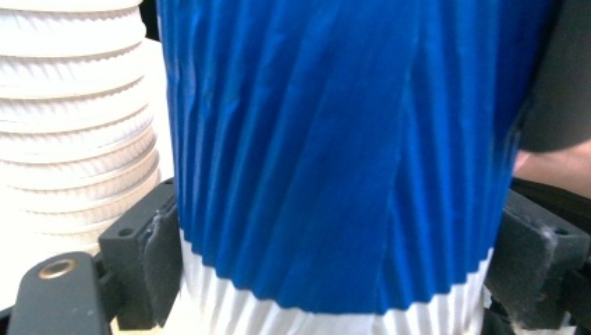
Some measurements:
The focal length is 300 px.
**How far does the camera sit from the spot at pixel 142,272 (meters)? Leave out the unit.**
0.063

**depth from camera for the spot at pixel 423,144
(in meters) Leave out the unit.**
0.043

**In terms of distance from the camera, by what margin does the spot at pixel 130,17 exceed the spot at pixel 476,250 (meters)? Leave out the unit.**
0.072

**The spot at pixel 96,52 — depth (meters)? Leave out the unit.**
0.115

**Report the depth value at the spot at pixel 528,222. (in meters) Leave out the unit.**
0.063

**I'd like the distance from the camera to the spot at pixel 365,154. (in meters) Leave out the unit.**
0.042

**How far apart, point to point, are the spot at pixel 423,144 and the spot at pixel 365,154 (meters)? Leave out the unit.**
0.009

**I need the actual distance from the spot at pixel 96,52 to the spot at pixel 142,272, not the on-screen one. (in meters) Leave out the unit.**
0.096

